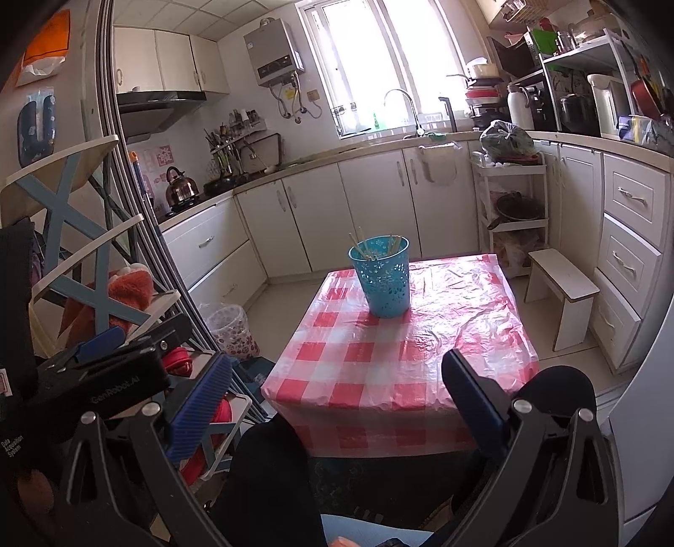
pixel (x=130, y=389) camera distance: 0.08 m.
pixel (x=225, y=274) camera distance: 1.50 m.
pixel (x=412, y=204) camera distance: 1.38 m.
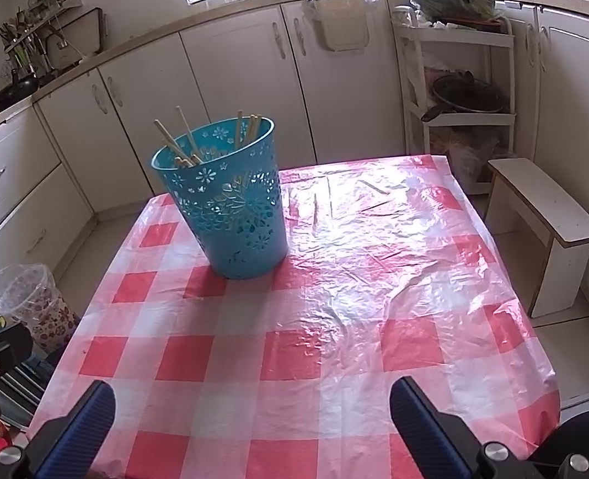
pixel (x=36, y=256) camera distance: 1.09 m.
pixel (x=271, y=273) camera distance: 0.40 m.
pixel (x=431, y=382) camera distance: 0.25 m.
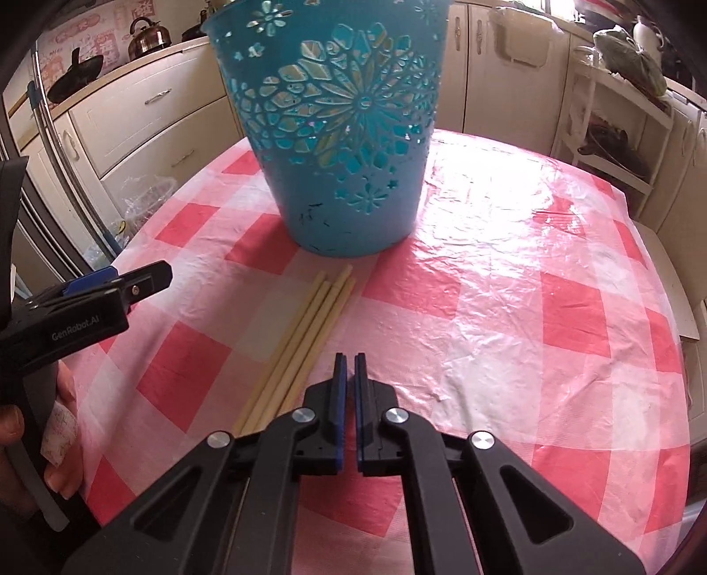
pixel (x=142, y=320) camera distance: 0.16 m.
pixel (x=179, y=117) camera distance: 0.81 m.
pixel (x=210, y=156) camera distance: 1.08 m.
